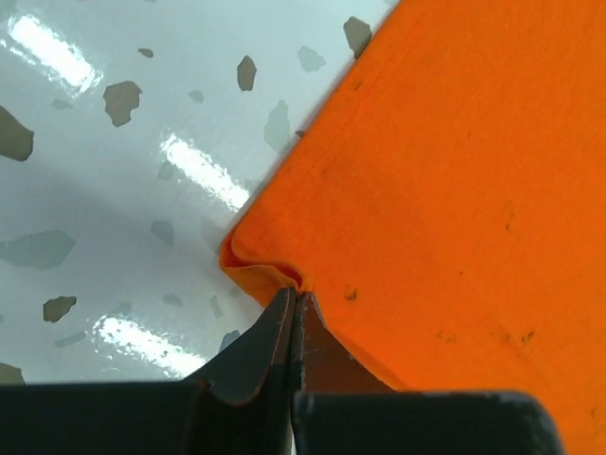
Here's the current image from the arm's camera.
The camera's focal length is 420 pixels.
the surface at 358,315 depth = 0.230 m.
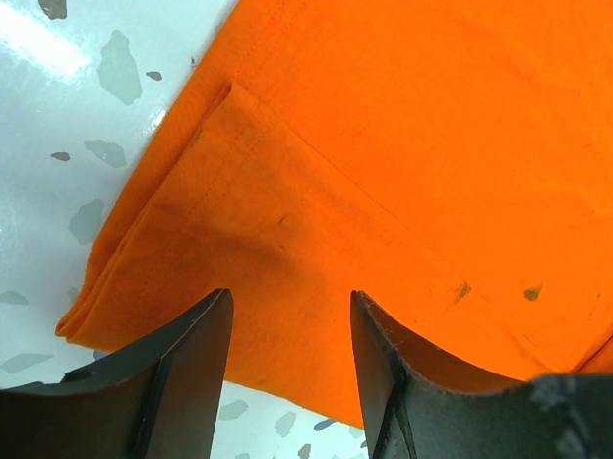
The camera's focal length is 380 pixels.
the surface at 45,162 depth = 0.127 m.
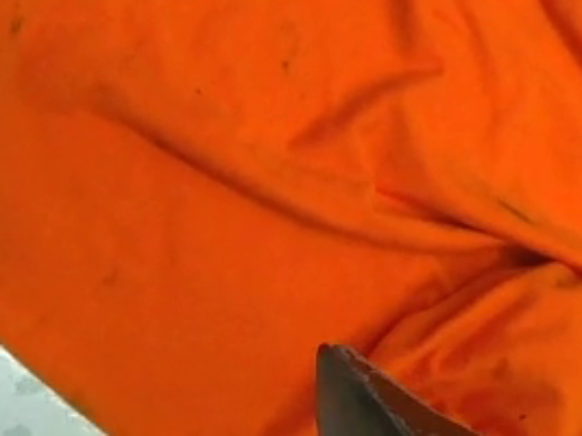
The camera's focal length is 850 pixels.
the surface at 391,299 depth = 0.378 m.
